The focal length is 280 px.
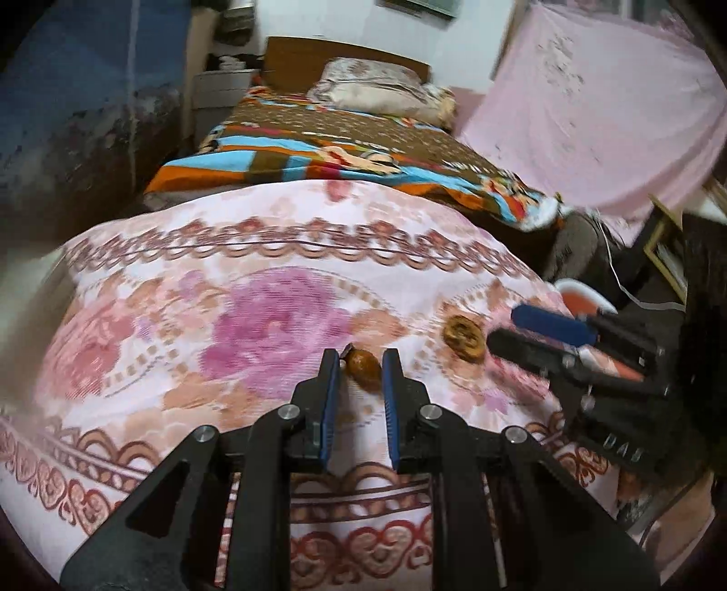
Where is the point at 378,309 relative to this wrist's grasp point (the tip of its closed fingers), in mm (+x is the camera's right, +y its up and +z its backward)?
(12, 23, -34)

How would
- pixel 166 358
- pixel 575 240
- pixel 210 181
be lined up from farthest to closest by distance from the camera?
pixel 575 240
pixel 210 181
pixel 166 358

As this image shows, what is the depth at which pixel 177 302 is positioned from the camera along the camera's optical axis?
137mm

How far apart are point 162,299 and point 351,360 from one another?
11.6 centimetres

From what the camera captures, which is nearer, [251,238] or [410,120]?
[251,238]

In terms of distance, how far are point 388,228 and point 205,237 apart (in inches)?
5.32

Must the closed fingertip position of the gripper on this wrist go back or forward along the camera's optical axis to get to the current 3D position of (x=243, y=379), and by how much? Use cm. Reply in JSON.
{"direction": "back", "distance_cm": 1.9}

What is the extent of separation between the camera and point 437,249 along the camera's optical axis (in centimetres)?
21.3

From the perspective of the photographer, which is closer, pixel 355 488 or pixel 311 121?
pixel 355 488

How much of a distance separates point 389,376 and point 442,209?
209 mm

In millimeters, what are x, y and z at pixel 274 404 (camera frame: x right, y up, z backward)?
(-35, -48, -106)

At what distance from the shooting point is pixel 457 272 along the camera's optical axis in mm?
199

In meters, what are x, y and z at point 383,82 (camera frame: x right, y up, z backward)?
(0.172, 1.435, -1.539)

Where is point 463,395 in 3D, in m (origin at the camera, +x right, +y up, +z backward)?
(0.056, -0.056, -0.134)

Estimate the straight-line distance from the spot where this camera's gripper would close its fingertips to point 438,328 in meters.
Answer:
0.060

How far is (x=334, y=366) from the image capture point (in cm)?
10.6

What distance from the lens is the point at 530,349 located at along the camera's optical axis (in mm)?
117

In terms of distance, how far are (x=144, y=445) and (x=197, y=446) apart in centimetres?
5.3

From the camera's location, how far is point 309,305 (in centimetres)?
15.5

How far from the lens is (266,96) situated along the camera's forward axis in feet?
4.741

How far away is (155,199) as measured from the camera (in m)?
0.387

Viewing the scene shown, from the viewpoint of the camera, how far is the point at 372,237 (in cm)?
19.8

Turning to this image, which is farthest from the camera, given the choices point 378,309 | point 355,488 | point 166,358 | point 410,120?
point 410,120

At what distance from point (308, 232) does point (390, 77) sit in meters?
1.996

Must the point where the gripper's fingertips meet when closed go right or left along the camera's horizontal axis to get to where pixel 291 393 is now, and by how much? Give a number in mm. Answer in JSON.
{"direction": "left", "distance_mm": 29}

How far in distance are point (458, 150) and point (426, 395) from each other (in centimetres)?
147.7

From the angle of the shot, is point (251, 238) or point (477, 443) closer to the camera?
point (477, 443)
